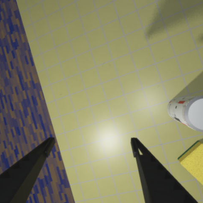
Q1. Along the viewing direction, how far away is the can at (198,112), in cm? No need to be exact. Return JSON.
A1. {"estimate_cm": 20}

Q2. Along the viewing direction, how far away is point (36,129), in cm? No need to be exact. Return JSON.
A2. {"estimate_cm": 119}

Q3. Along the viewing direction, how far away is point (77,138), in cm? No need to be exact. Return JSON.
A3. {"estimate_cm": 39}

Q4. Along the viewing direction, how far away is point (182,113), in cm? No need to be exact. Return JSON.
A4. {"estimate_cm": 22}

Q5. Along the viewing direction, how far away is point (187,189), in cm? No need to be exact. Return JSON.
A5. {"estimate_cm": 32}

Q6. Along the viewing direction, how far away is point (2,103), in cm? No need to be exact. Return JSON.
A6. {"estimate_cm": 128}

